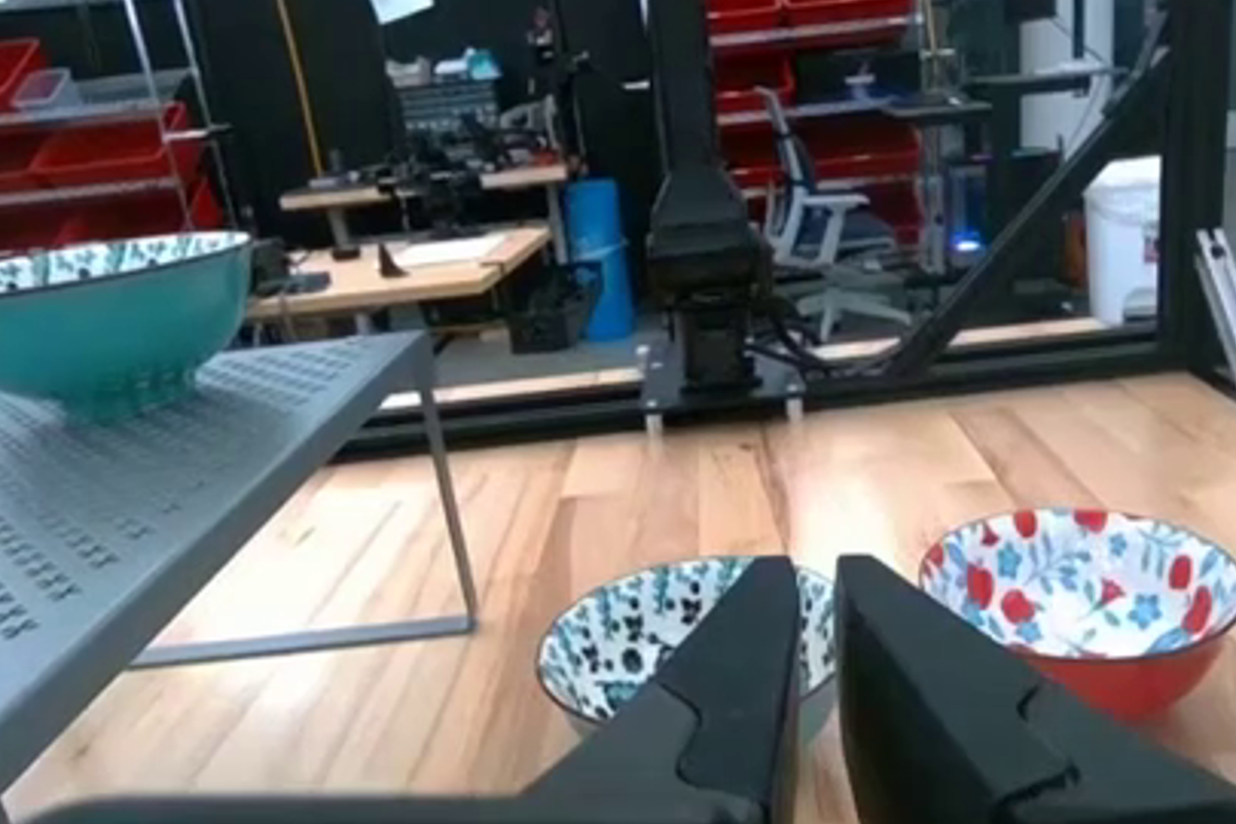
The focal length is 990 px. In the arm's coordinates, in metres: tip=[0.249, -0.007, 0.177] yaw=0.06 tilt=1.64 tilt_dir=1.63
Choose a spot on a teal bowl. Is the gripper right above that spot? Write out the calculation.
Teal bowl: at (83, 325)
Going straight down, the gripper lands: below the image
Offset right in the image ~ -0.232 m
Offset up in the image ~ 0.229 m
Image right, in the arm's axes = (cos(yaw), sin(yaw)) = (cos(0.06), sin(0.06)) = (0.998, 0.060)
Image up, in the arm's axes = (-sin(yaw), cos(yaw)) = (-0.060, 0.998)
Move = offset right * image right + offset up * image up = -0.232 * (0.998, 0.060) + 0.229 * (-0.060, 0.998) = (-0.245, 0.215) m
Target = tip + move = (0.249, -0.007) + (-0.245, 0.215) = (0.004, 0.208) m
Length of the move = sqrt((-0.245)**2 + 0.215**2) = 0.326 m
Lined up (within 0.02 m)? 0.326 >= 0.02, so no
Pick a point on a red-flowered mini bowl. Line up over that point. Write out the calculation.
Red-flowered mini bowl: at (1106, 593)
Going straight down, the gripper lands: below the image
Offset right in the image ~ 0.137 m
Offset up in the image ~ 0.290 m
Image right, in the arm's axes = (cos(yaw), sin(yaw)) = (cos(0.06), sin(0.06)) = (0.998, 0.060)
Image up, in the arm's axes = (-sin(yaw), cos(yaw)) = (-0.060, 0.998)
Move = offset right * image right + offset up * image up = 0.137 * (0.998, 0.060) + 0.290 * (-0.060, 0.998) = (0.119, 0.298) m
Target = tip + move = (0.249, -0.007) + (0.119, 0.298) = (0.368, 0.291) m
Length of the move = sqrt(0.119**2 + 0.298**2) = 0.321 m
Lined up to begin with (within 0.02 m)? 0.321 >= 0.02, so no
